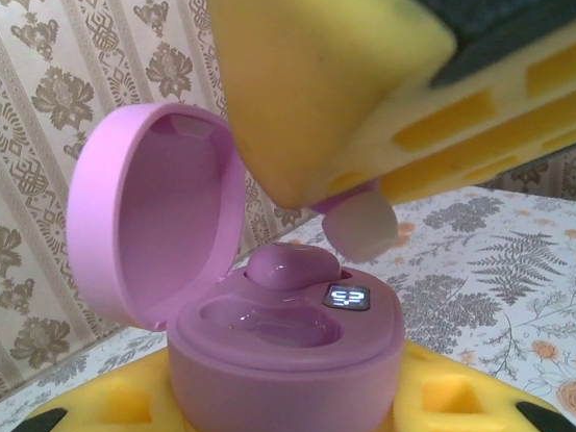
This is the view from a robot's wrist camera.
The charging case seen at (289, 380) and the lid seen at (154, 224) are 4.6 centimeters apart.
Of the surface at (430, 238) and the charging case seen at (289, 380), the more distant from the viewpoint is the surface at (430, 238).
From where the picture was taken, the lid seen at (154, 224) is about 8.4 centimeters away.
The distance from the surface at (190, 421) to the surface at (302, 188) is 4.0 centimeters.
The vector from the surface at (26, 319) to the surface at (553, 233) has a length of 67.7 centimeters.
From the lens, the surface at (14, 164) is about 45.6 centimeters away.
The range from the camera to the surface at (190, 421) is 6.2 centimeters.
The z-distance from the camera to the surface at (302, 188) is 4.9 centimeters.
